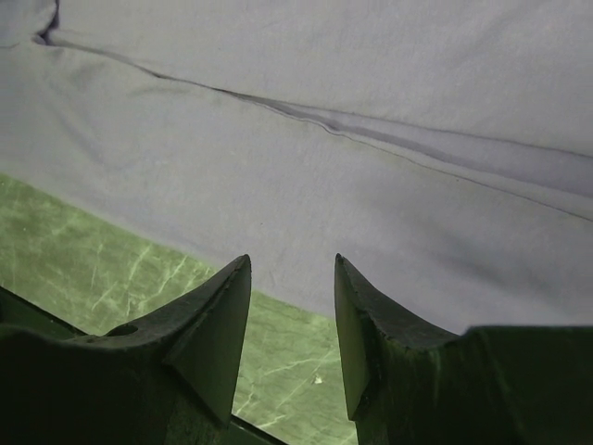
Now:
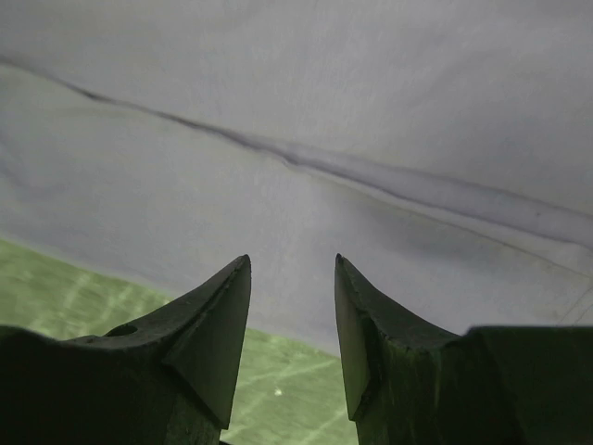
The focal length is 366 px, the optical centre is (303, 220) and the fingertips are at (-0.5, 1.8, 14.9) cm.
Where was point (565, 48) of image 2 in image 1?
out of view
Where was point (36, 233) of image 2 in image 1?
[110, 207]
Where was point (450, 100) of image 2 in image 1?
[500, 54]
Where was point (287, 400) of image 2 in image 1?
[328, 390]
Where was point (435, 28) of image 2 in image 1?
out of view
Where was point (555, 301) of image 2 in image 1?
out of view
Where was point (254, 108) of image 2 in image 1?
[298, 78]
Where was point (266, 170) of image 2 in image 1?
[309, 139]
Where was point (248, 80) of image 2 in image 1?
[293, 50]
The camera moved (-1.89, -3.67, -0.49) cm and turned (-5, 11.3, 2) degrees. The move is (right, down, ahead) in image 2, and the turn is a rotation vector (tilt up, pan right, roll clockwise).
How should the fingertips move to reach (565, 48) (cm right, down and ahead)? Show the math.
Same point in image 1: out of view, so can't triangulate
Depth by eye: about 16.6 cm
Right of the camera: about 12.1 cm
Down from the camera: about -7.9 cm
Offset = (right, down, depth) - fingertips = (12.1, -7.9, 16.6) - (-0.5, 1.8, 14.9) = (12.6, -9.7, 1.7) cm
Between the fingers? no
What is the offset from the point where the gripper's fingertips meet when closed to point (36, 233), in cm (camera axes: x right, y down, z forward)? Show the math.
Same point in image 1: (110, 207)
Lens distortion: small
Without the rotation = (110, 207) rotated by (5, -11.3, -2) degrees = (3, 180)
Disparity in y = 180 - 233 = -53 px
Pixels from centre = 180 - 220 = -40 px
Depth = (focal length * move down - pixels from centre * move ahead) / disparity = (366 * (-3.67) - (-40) * (-0.49)) / (-53) = (-1343.22 - 19.6) / (-53) = -1362.82 / (-53) = 25.7 cm
Right of the camera: about -19.1 cm
Down from the camera: about 0.9 cm
Offset = (right, down, depth) - fingertips = (-19.1, 0.9, 25.7) - (-0.5, 1.8, 14.9) = (-18.6, -0.9, 10.8) cm
Between the fingers? no
